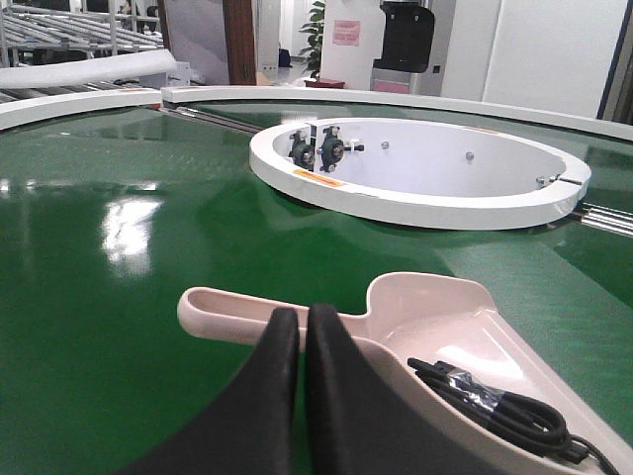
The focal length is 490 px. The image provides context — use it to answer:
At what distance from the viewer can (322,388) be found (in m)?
0.09

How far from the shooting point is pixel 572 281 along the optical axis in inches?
20.60

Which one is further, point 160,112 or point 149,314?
point 160,112

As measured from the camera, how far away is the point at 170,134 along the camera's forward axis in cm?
102.2

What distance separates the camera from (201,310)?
0.859 feet

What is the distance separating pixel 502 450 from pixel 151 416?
207 millimetres

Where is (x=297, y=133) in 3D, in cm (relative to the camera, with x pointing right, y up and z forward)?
(-0.9, 17.0, 99.0)

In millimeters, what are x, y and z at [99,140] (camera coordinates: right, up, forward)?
(-382, 145, 931)

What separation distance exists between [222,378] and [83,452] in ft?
0.32

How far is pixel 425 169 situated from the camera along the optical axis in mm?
1166

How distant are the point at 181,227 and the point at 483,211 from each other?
375 mm

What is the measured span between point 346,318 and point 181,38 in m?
1.99

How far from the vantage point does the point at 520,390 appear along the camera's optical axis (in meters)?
0.35

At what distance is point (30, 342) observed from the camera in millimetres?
371

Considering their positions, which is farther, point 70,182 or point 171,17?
point 171,17

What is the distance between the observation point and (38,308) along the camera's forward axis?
412 millimetres

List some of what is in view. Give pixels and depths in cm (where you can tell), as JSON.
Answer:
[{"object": "dustpan handle", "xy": [223, 312], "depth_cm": 28.5}, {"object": "potted plant", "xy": [315, 34]}]

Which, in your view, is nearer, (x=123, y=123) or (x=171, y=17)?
(x=123, y=123)
